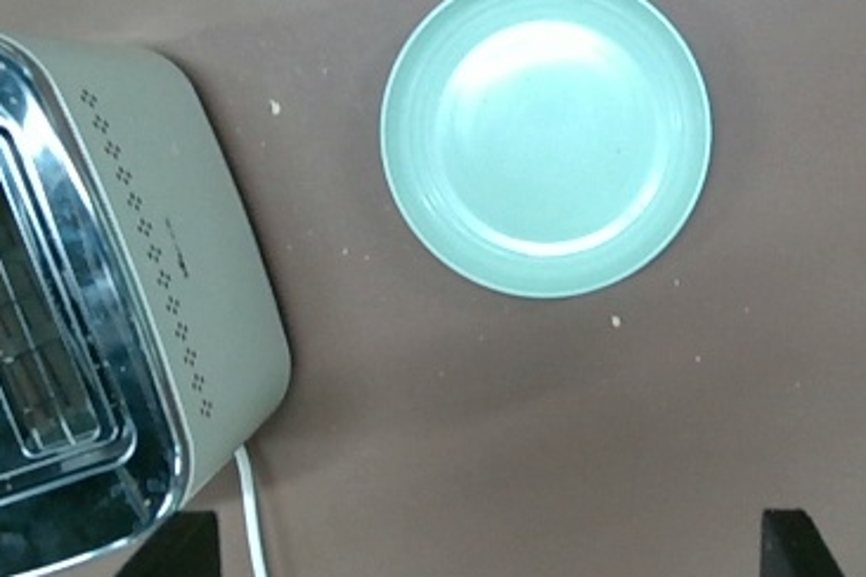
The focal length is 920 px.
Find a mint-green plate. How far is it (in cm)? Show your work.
Pixel: (547, 119)
Endpoints: (382, 132), (711, 132)
Size in the image = 711 - 382 = 329 px
True size ≈ 19.9 cm
Depth = focal length · true size / size in the image = 920 · 19.9 / 329 = 55.6 cm
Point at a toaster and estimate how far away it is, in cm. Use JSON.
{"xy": [36, 332], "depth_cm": 43.6}
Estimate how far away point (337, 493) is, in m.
0.60
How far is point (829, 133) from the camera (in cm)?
57.3
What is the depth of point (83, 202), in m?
0.40
